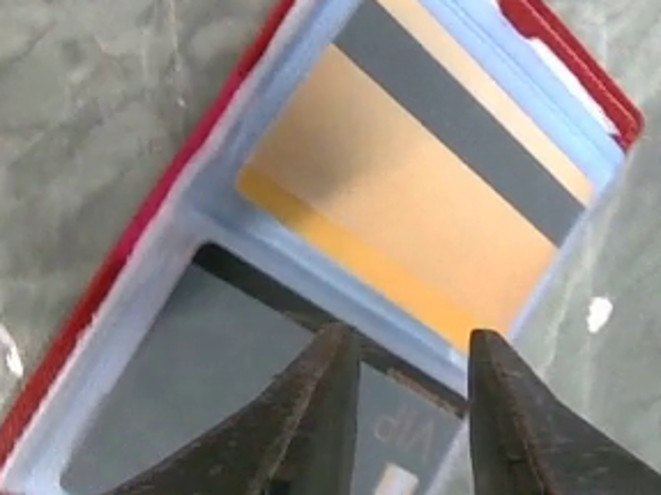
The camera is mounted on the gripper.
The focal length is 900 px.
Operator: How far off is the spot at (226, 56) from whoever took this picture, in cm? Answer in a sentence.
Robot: From the viewpoint of this photo, the spot at (226, 56) is 18.2 centimeters away.
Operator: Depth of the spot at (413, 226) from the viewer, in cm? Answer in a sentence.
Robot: The spot at (413, 226) appears at a camera distance of 20.0 centimeters.
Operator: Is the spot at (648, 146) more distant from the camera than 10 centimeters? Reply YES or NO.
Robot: YES.
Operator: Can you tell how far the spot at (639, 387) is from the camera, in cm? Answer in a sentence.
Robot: In this image, the depth of the spot at (639, 387) is roughly 27.2 centimeters.
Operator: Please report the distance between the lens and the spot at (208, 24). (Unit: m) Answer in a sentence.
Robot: Looking through the camera, the spot at (208, 24) is about 0.178 meters away.
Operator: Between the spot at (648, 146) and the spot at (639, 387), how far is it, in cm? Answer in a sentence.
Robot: The distance from the spot at (639, 387) to the spot at (648, 146) is 7.6 centimeters.
